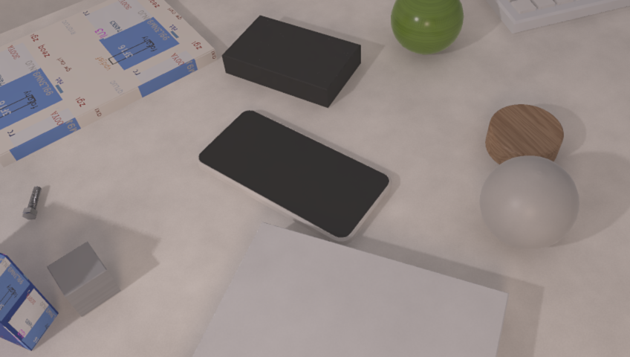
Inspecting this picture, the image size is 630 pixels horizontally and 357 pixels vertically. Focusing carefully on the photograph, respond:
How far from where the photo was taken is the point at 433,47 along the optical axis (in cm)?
50.4

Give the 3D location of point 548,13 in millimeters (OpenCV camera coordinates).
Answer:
(212, -150, 536)

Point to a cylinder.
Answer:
(523, 133)

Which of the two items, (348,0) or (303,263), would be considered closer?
(303,263)

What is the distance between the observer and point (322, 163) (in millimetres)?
448

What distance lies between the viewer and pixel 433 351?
33.5 cm

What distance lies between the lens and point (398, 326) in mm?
345

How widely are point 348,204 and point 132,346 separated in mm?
172

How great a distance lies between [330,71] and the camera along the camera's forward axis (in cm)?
49.3

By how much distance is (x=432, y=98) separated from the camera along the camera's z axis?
1.629 feet

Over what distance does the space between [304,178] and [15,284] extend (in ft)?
0.664

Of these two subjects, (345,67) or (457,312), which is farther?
(345,67)

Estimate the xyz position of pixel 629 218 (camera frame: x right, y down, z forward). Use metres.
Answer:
(0.219, 0.028, 0.411)

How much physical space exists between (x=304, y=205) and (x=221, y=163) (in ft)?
0.254

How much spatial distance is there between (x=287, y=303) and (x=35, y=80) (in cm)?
32.6

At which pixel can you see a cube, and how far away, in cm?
(83, 279), 37.4 cm

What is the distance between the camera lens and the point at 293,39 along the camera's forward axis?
52.2 cm

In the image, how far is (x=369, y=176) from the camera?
0.438 metres

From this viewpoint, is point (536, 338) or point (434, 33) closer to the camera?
point (536, 338)
